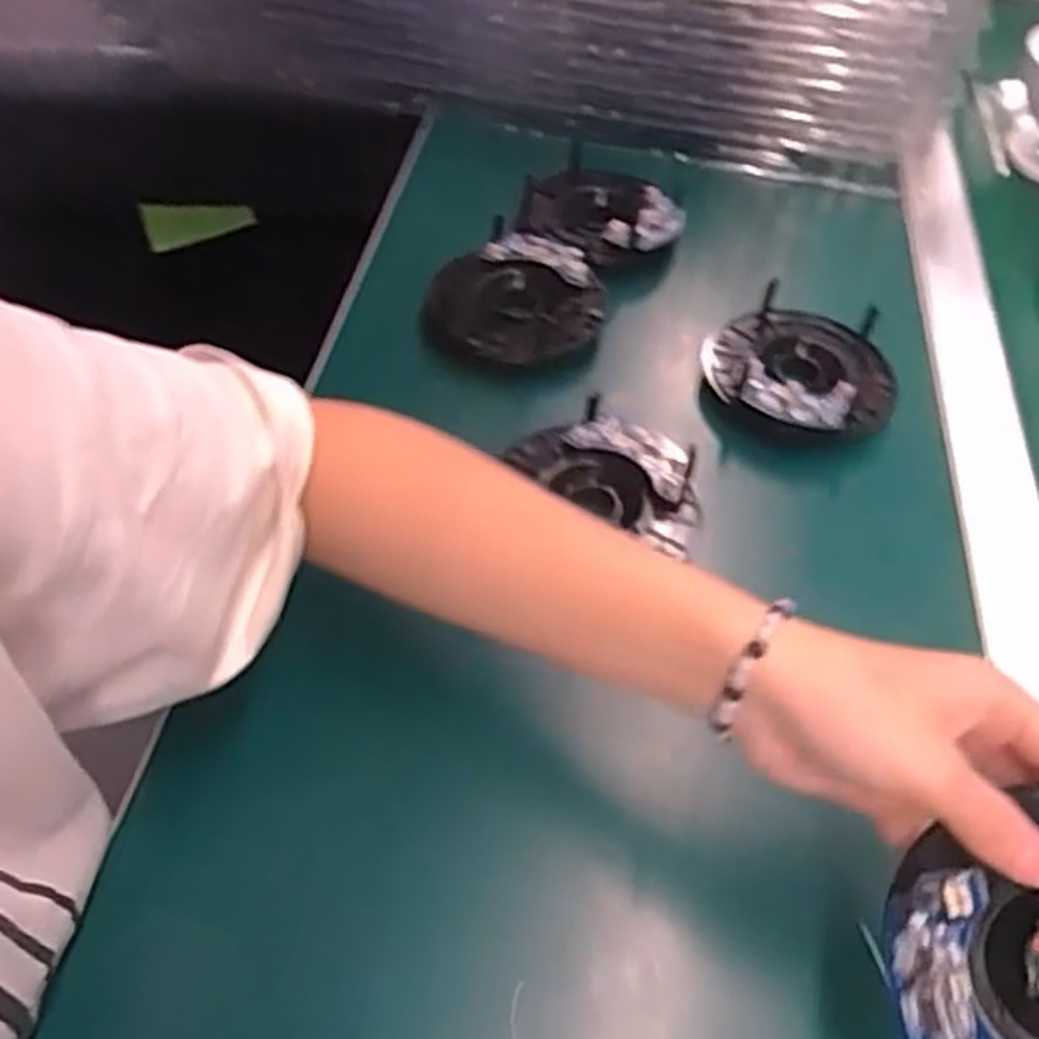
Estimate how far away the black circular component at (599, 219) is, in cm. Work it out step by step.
Edge pixels: (527, 179), (671, 250)
Physical size ≈ 10.0 cm
Size in pixels = √((671 - 527)² + (250 - 179)²) = 161 px
Focal length ≈ 970 px
Depth = focal length · physical size / size in pixels = 970 · 10.0 / 161 = 60.2 cm
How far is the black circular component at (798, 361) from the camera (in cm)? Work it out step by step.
Edge pixels: (701, 375), (895, 375)
Physical size ≈ 10.5 cm
Size in pixels = 895 - 701 = 194 px
Depth = focal length · physical size / size in pixels = 970 · 10.5 / 194 = 52.5 cm
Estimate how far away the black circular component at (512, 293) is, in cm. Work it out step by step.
Edge pixels: (422, 303), (606, 303)
Physical size ≈ 10.4 cm
Size in pixels = 606 - 422 = 184 px
Depth = focal length · physical size / size in pixels = 970 · 10.4 / 184 = 54.8 cm
